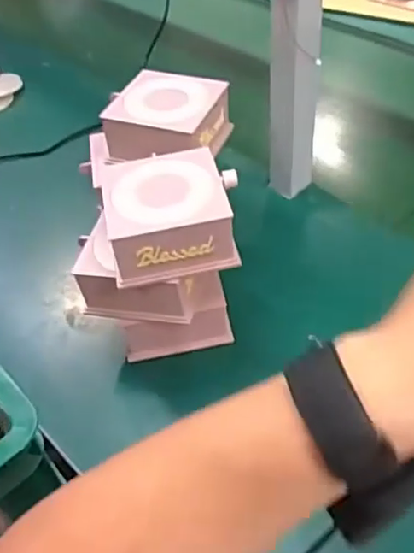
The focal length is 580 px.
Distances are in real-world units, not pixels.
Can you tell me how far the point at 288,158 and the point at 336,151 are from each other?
10.4cm

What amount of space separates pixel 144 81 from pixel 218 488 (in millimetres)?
491

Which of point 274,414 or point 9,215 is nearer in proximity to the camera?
point 274,414

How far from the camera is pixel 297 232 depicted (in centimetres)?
71.1

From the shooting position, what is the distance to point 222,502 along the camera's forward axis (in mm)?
243

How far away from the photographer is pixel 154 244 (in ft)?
1.57

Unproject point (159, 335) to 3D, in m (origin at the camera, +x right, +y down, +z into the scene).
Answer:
(-0.046, 0.058, 0.564)

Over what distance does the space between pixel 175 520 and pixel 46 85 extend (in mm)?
963

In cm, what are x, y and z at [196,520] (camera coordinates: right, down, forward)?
(-0.4, 10.3, 24.0)

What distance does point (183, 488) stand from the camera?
24.0 cm

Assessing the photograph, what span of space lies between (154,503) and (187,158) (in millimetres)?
351

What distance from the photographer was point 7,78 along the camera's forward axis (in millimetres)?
990

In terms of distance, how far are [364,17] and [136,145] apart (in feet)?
2.29

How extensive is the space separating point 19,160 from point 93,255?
393 millimetres

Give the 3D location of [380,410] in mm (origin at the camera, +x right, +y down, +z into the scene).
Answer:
(68, 53, 227)

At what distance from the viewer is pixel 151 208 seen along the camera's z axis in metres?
0.48

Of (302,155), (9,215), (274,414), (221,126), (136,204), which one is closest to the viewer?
(274,414)

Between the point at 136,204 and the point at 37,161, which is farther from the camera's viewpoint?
the point at 37,161

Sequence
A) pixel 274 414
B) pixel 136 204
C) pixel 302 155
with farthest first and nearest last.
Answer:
pixel 302 155, pixel 136 204, pixel 274 414

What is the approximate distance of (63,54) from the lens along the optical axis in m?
1.08

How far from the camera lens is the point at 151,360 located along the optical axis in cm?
59.1

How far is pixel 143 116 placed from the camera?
1.925 feet
